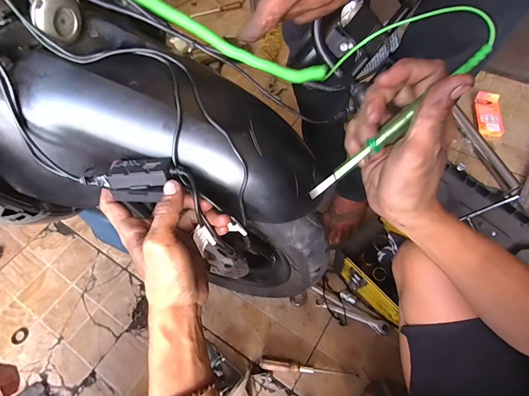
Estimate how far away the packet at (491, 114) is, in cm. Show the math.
Opposite edges: (485, 91), (492, 137)
Physical size across the view ≈ 15.1 cm
Size in pixels = √((492 - 485)² + (137 - 91)²) = 47 px
Focal length ≈ 320 px
Distance from the camera = focal length × physical size / size in pixels = 320 × 15.1 / 47 = 102.8 cm
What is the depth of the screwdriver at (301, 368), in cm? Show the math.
Opposite edges: (258, 362), (360, 376)
Physical size across the view ≈ 22.1 cm
Size in pixels = √((360 - 258)² + (376 - 362)²) = 103 px
Distance from the camera = focal length × physical size / size in pixels = 320 × 22.1 / 103 = 68.7 cm
